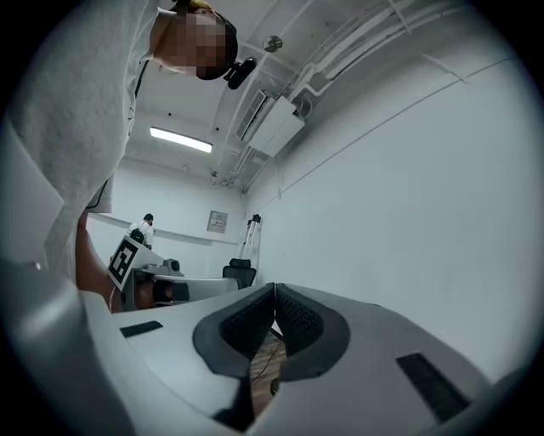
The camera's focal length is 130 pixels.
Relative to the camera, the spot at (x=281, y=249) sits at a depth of 1.7 meters.
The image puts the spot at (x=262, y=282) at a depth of 2.0 meters.
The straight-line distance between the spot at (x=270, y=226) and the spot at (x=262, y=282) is 0.9 meters.
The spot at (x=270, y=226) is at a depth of 2.1 meters.
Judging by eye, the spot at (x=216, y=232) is 3.0 meters from the camera.
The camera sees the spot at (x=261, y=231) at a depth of 2.4 meters.
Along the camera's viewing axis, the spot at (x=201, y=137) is 2.2 meters out.
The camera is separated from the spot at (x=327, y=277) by 1.1 meters.
